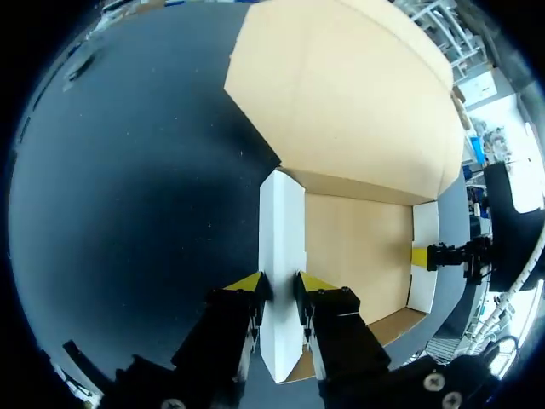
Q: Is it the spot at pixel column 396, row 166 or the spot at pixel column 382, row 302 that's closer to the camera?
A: the spot at pixel column 396, row 166
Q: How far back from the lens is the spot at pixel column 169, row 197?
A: 4.3 inches
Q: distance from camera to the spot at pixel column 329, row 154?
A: 3.9 inches
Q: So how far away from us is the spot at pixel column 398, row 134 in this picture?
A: 4.2 inches
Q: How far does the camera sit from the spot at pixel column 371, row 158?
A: 4.2 inches
